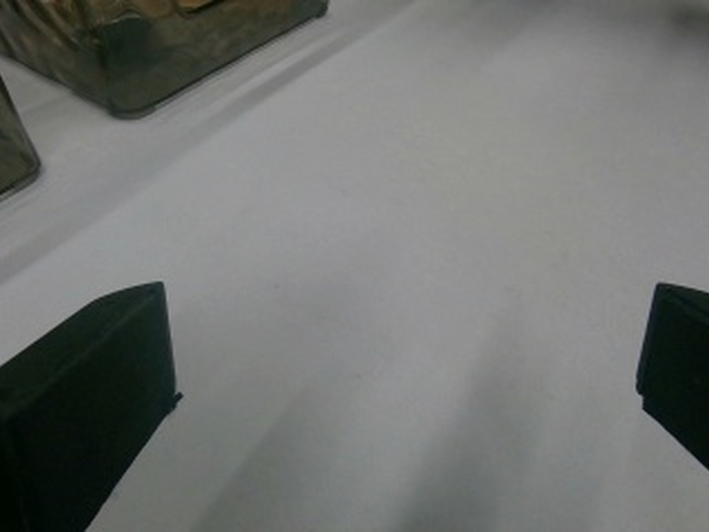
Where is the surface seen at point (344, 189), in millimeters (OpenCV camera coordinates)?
(-4, -29, 183)

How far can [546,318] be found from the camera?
0.155 metres

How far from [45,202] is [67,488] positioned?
0.133 m

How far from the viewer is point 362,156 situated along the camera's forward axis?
198 mm

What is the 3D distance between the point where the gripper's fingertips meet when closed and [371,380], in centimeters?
3.4

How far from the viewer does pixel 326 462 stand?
0.119 metres

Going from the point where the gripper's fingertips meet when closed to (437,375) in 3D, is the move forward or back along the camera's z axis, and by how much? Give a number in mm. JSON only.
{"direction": "forward", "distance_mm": 25}

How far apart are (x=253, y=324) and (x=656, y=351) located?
0.333 feet

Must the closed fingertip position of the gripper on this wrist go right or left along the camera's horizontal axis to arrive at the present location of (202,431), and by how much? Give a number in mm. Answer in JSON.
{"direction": "left", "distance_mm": 50}

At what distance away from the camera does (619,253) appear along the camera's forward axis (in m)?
0.177

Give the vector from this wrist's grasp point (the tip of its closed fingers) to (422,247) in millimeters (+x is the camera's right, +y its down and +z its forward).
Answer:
(12, -13, 56)

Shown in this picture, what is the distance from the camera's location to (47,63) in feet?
0.652

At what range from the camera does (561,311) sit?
15.7cm

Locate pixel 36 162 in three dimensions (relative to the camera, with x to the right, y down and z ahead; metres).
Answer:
(-0.113, -0.037, 0.171)

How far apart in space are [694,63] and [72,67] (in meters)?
0.342

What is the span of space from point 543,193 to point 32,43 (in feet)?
0.715

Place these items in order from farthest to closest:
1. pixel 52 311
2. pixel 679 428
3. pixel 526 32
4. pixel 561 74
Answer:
1. pixel 526 32
2. pixel 561 74
3. pixel 52 311
4. pixel 679 428

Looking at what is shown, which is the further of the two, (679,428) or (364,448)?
(364,448)

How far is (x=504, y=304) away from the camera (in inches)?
6.16

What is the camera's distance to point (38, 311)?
5.41 inches

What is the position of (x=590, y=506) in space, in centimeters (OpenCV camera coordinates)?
(5.9, 6.0, 11.9)

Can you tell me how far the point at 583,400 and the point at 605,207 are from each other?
0.302 feet

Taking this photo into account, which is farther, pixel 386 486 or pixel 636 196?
pixel 636 196

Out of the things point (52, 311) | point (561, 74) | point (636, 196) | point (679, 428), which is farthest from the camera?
point (561, 74)

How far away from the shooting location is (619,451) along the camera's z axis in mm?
129

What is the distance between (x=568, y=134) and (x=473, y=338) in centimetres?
13.2

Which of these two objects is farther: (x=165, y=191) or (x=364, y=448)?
(x=165, y=191)
